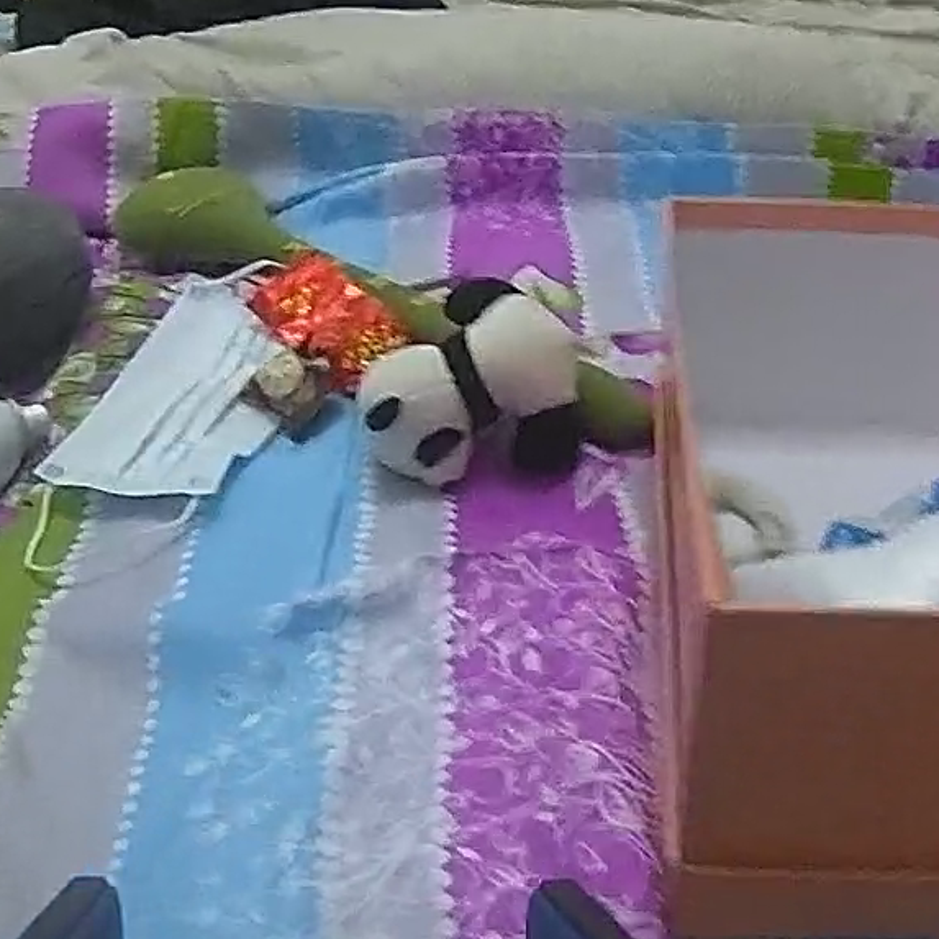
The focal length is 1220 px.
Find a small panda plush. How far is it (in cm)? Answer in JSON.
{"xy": [426, 403], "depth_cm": 53.5}
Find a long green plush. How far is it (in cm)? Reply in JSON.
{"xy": [189, 218], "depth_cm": 77.1}
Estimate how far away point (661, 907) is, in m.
0.341
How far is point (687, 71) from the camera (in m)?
0.789
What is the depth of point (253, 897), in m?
0.376
